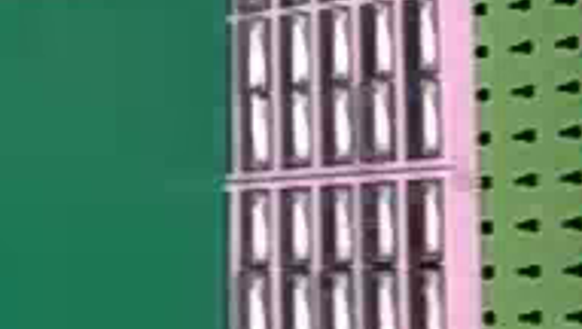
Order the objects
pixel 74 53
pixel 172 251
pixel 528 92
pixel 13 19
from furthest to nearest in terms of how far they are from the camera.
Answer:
pixel 528 92 > pixel 172 251 > pixel 74 53 > pixel 13 19

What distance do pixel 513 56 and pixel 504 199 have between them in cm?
16.1

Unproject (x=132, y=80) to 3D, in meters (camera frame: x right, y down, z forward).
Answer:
(-0.120, -0.064, 0.557)

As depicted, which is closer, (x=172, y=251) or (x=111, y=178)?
(x=111, y=178)

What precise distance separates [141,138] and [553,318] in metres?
0.439

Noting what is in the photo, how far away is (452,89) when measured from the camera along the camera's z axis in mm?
621

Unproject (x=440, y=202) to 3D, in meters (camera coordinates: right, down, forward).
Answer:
(0.131, 0.033, 0.568)

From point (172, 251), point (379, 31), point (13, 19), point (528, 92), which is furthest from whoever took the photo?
point (528, 92)

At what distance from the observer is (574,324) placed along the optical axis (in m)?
0.638

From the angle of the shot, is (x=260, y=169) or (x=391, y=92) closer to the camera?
(x=391, y=92)

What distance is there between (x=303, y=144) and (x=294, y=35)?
0.109m

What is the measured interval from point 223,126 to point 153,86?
104mm

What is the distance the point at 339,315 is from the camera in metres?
0.591

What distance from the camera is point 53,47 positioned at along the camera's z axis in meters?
0.487

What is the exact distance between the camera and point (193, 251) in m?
0.604

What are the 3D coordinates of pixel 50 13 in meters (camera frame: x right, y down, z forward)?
(-0.156, -0.098, 0.489)

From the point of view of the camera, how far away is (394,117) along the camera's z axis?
599 mm

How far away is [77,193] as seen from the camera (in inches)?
19.34

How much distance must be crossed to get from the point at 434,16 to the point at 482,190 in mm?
209

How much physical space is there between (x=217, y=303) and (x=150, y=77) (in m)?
0.210

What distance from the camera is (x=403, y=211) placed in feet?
1.902

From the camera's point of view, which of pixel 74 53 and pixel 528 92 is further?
pixel 528 92

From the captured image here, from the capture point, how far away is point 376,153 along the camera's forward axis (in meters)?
0.601
